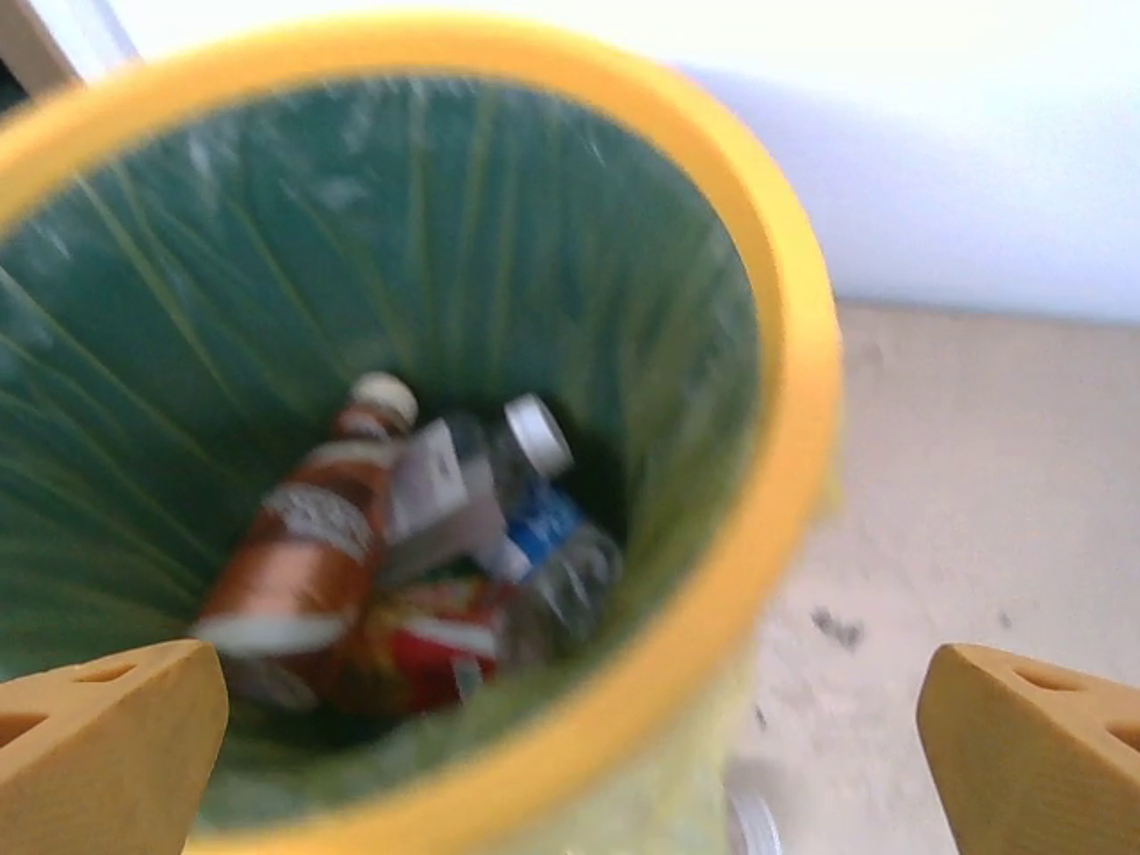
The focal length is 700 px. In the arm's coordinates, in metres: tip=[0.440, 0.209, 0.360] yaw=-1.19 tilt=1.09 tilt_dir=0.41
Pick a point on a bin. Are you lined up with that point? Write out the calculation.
Bin: pixel (784, 357)
Where the gripper would land if it went straight down: (582, 735)
Gap right in the image ≈ 0.049 m
Gap up in the image ≈ 0.083 m
Image right, in the arm's axes = (cos(yaw), sin(yaw)) = (cos(-1.19), sin(-1.19)) = (0.372, -0.928)
Image up, in the arm's axes = (-sin(yaw), cos(yaw)) = (0.928, 0.372)
Move = gap right × image right + gap up × image up = 0.049 × (0.372, -0.928) + 0.083 × (0.928, 0.372) = (0.095, -0.015) m
Target = tip + move = (0.440, 0.209) + (0.095, -0.015) = (0.535, 0.194) m
Length of the move = √(0.095² + (-0.015)²) = 0.096 m
Lined up (within 0.02 m)? 0.096 ≥ 0.02, so no
